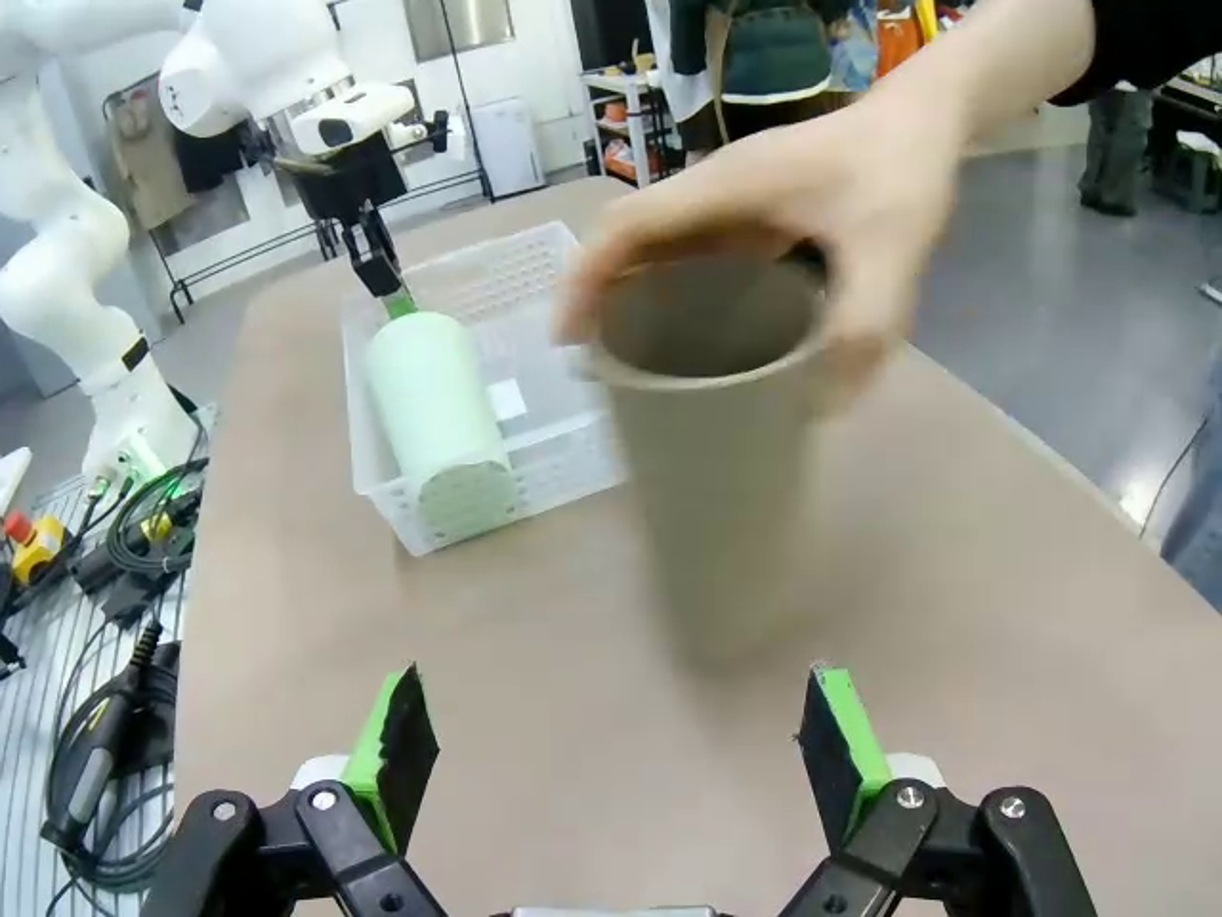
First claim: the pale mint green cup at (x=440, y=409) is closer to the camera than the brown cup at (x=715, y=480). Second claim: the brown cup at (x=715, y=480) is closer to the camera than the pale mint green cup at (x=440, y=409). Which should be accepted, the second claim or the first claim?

the second claim

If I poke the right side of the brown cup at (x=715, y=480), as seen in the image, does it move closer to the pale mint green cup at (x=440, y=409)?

yes

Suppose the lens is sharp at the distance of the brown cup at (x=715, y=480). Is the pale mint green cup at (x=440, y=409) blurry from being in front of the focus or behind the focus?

behind the focus

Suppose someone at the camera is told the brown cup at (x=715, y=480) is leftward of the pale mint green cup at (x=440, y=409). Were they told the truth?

no

